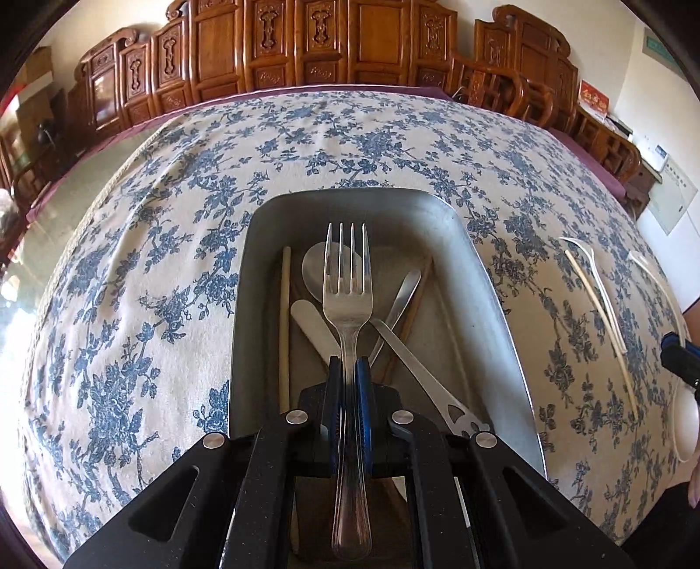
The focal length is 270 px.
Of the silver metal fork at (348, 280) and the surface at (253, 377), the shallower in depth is the surface at (253, 377).
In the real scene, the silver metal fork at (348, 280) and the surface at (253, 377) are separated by 7.1cm, point to point.
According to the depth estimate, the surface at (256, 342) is 12.7cm from the camera.
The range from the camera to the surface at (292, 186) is 24.0cm.
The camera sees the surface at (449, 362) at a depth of 15.2cm.
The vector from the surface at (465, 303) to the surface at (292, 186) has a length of 19.0cm.
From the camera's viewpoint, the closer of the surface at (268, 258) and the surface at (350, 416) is the surface at (350, 416).
